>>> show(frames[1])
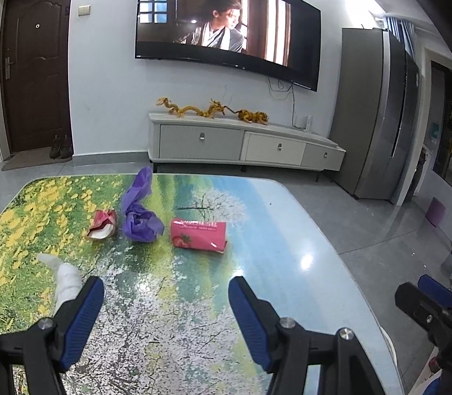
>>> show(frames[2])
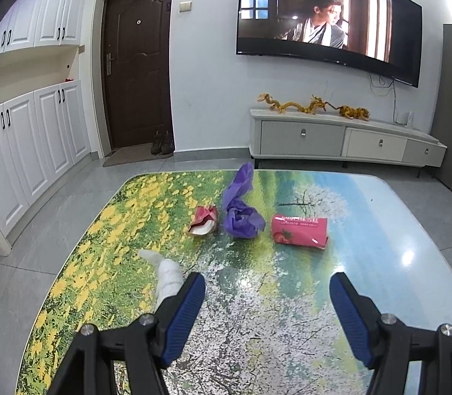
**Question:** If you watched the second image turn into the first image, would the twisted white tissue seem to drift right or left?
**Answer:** left

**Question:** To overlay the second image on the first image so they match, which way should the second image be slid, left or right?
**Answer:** left

